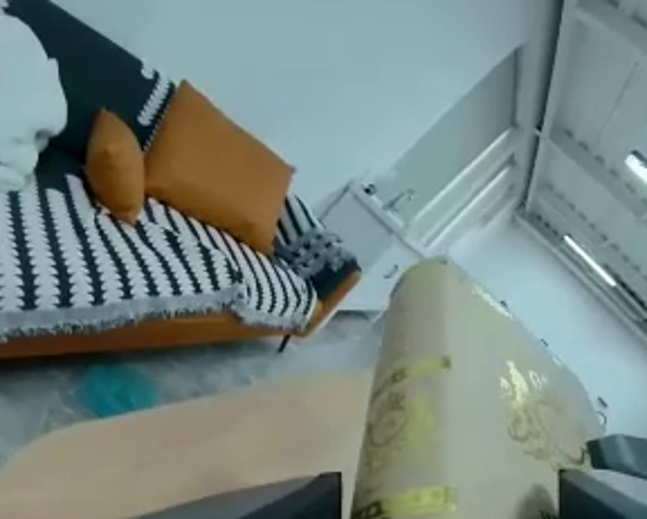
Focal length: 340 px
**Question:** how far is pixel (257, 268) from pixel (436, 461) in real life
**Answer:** 1.11 metres

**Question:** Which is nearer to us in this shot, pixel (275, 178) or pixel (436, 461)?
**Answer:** Pixel (436, 461)

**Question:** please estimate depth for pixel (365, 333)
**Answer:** 2.54 metres

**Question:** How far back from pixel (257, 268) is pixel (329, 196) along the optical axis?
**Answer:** 0.91 metres

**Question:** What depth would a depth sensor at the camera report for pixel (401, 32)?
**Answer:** 1.45 metres

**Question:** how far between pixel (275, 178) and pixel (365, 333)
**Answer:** 1.59 metres

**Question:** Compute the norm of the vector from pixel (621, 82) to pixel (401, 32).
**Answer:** 1.88 metres

